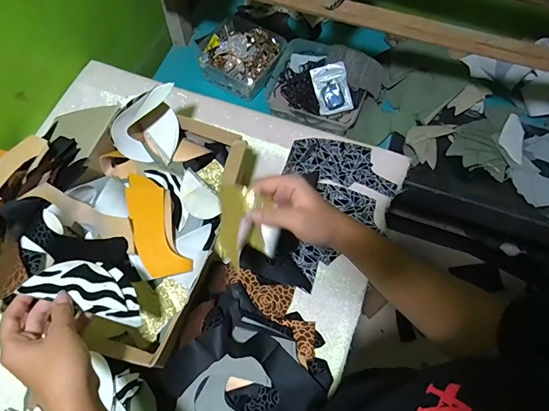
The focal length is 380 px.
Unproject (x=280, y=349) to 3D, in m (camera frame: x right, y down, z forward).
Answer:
(0.008, 0.195, 0.512)

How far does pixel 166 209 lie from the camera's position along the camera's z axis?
0.508 m

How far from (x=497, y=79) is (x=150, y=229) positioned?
828 mm

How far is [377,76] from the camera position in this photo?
32.32 inches

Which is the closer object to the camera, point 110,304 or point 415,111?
point 110,304

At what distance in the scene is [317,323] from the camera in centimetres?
54.7

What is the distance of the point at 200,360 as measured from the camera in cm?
49.1

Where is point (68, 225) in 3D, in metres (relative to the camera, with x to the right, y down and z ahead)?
(-0.284, 0.028, 0.514)

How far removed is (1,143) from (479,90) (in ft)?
2.946

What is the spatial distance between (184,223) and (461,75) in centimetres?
68.6

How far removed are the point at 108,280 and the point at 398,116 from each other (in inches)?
26.86

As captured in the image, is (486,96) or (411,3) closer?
(486,96)

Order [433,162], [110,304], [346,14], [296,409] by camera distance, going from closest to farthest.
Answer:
[110,304]
[296,409]
[346,14]
[433,162]

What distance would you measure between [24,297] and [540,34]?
41.49 inches

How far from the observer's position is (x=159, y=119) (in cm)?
54.2

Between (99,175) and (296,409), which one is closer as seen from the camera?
(296,409)

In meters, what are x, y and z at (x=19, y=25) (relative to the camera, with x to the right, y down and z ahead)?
(-0.378, -0.266, 0.549)

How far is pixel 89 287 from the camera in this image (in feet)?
1.297

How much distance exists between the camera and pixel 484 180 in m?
0.773

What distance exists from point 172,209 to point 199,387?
0.236 metres

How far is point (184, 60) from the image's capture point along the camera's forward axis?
893mm

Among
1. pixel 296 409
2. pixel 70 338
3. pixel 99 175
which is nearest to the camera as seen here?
pixel 70 338

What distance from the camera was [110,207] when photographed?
1.596 ft
